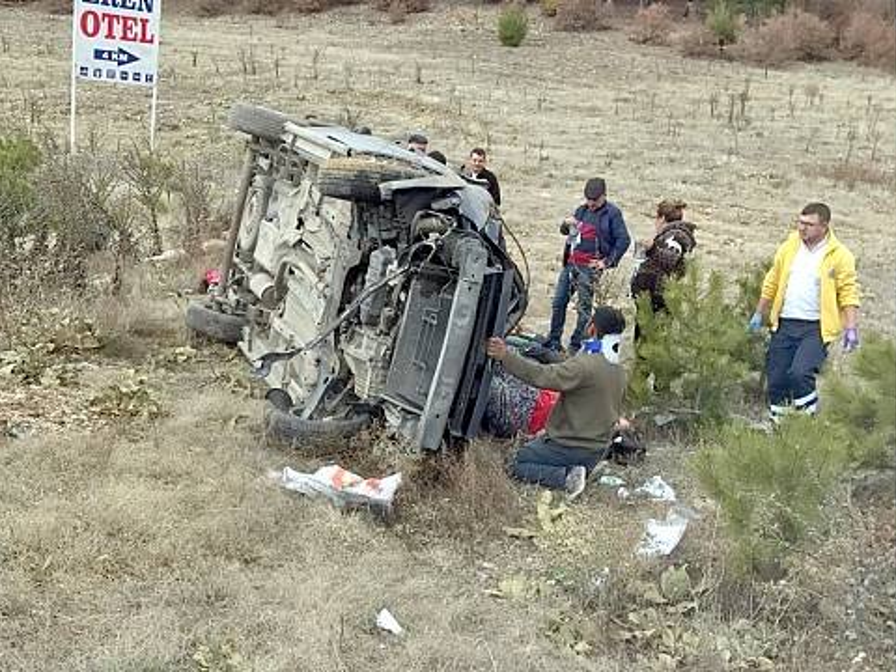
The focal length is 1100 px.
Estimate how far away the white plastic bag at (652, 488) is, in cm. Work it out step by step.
Edges: (633, 489), (676, 494)
Real span: about 23.4 cm
Span in pixels = sqrt((676 - 633)^2 + (494 - 489)^2) = 43 px
Depth = focal length * real span / span in pixels = 1100 * 23.4 / 43 = 598.6 cm
